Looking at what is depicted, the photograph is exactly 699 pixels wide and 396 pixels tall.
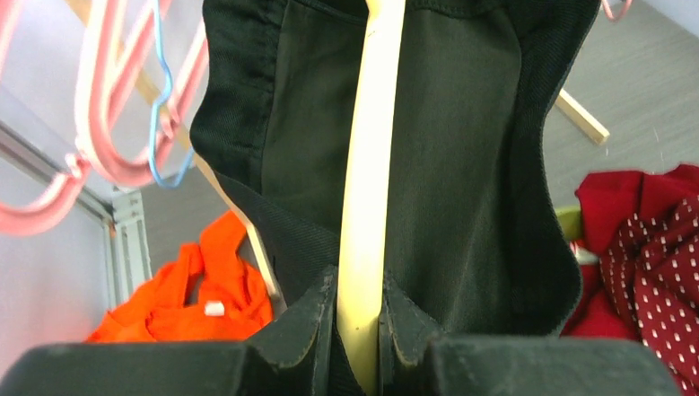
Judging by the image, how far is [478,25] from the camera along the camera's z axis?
18.7 centimetres

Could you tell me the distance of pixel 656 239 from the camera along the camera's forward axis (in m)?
0.352

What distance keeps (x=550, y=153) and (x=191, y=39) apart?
603 millimetres

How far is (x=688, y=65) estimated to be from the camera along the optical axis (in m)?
0.711

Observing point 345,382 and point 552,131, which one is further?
point 552,131

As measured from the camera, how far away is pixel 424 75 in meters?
0.181

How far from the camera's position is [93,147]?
243 millimetres

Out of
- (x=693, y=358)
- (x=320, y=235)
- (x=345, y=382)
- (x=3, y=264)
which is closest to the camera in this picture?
(x=345, y=382)

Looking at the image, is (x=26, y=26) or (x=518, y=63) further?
(x=26, y=26)

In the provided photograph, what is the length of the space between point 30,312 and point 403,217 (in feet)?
1.858

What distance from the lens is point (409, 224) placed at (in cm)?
17.1

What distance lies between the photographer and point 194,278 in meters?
0.579

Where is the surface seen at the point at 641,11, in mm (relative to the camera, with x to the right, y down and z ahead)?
(618, -395, 803)

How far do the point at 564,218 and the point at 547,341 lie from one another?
0.444m

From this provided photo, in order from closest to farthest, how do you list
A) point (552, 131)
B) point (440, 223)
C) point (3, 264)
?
point (440, 223)
point (3, 264)
point (552, 131)

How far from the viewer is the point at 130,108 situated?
0.625m

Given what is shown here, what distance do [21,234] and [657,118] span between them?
2.826 ft

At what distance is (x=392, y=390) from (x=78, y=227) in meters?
0.771

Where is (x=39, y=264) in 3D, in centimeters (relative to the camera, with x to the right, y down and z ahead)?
(-43.8, 9.4, 55.3)

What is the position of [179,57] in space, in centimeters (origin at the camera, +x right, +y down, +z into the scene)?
(-25.6, -21.2, 59.1)

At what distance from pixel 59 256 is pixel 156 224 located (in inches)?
5.70

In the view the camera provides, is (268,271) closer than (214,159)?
No

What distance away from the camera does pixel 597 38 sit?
77.8 cm
